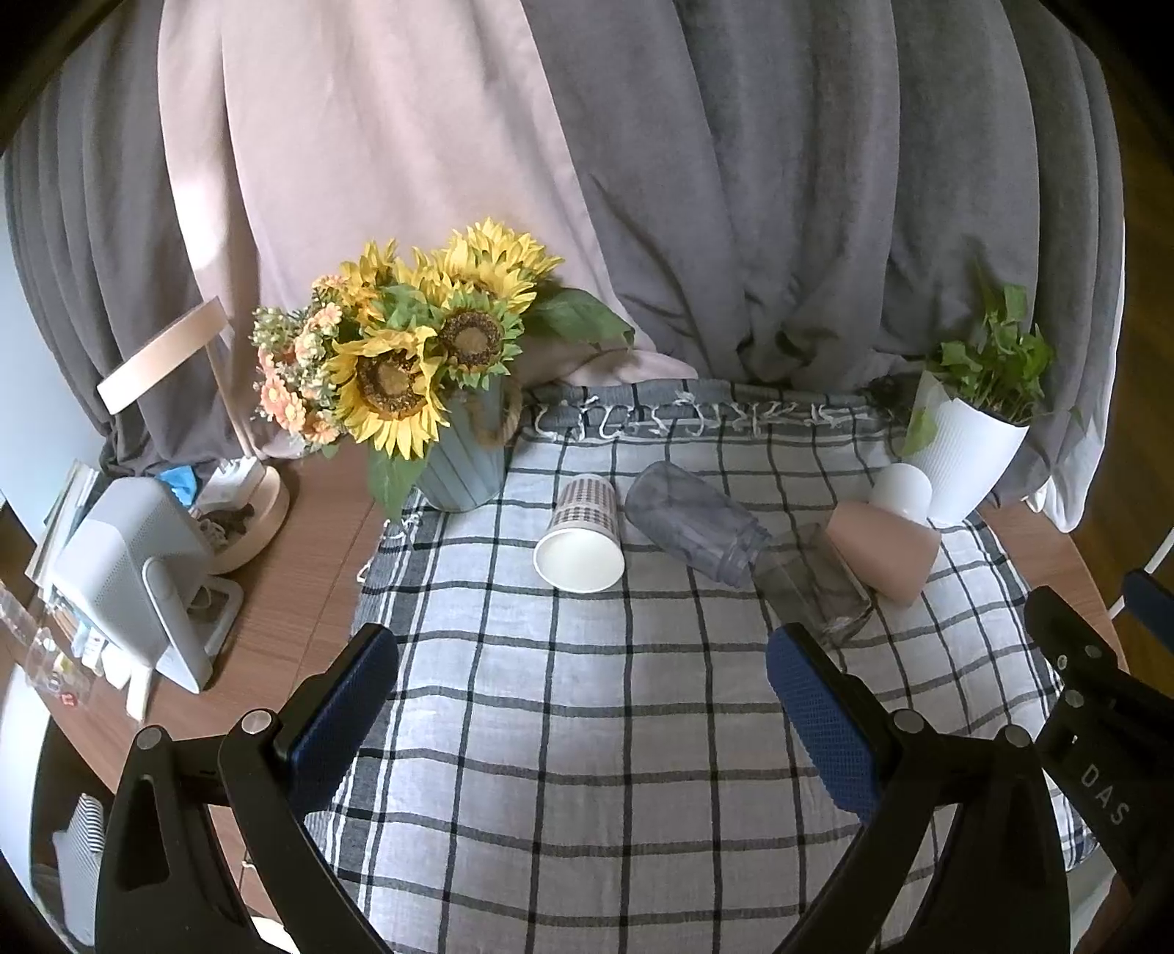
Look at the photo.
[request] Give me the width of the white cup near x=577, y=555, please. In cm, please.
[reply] That'd be about 6.1 centimeters.
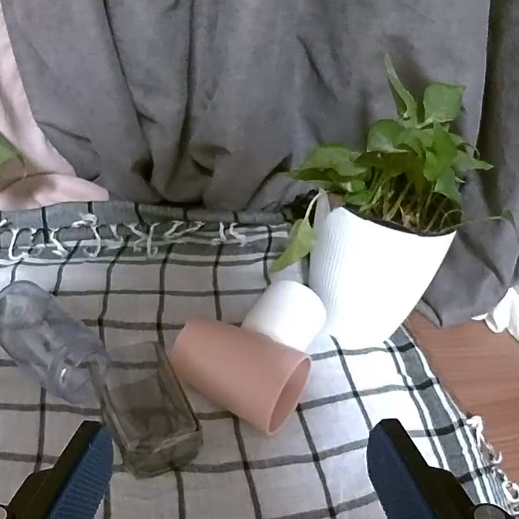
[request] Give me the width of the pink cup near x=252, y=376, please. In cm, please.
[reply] That'd be about 6.7 centimeters.
